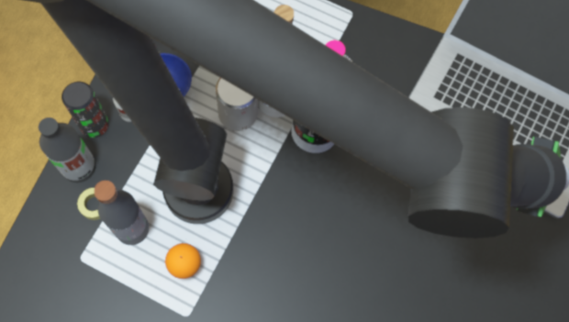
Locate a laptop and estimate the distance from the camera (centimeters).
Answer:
(541,54), 123.9 centimeters

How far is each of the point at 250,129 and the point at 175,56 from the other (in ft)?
0.650

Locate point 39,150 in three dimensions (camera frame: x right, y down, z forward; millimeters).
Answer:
(-740, -30, 1974)

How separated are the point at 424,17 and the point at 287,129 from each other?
3.763 feet

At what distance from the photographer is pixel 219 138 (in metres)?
1.007

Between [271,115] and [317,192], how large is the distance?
17.0 centimetres

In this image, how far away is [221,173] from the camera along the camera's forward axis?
45.56 inches

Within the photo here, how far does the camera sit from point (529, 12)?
120.6 cm

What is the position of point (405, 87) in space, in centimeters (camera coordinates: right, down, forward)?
(23.3, -14.2, 127.1)

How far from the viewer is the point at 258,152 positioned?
121.1 cm

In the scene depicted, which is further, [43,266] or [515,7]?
[515,7]

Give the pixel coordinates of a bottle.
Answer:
(121,214)

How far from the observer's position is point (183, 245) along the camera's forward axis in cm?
109.9

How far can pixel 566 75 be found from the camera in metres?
1.241

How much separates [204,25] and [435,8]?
1816 mm

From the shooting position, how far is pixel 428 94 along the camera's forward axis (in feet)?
4.117

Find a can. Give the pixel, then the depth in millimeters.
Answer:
[85, 109], 1093 millimeters

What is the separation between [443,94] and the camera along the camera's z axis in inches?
49.49
